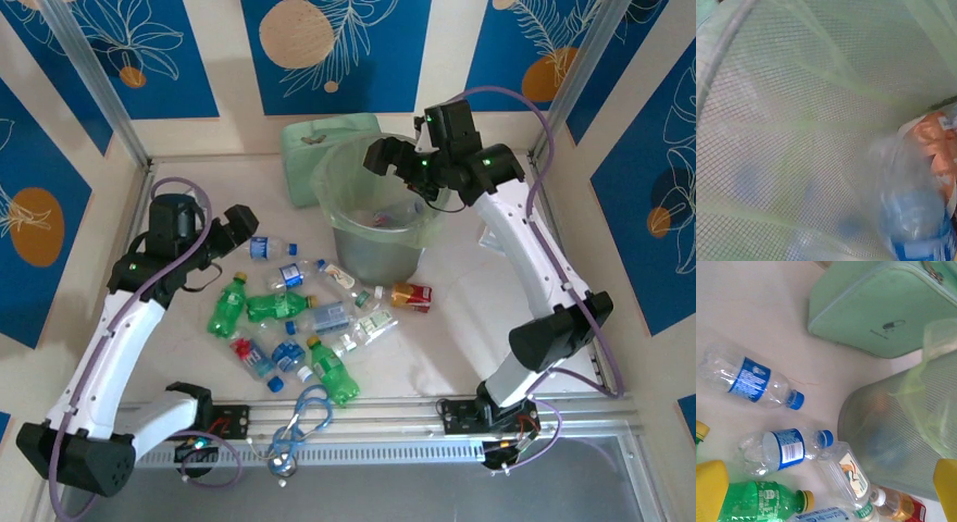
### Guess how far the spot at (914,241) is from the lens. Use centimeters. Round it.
32

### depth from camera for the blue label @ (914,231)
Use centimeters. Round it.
32

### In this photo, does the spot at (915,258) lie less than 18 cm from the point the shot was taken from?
nope

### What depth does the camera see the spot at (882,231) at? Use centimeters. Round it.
34

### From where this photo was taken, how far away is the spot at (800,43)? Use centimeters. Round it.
22

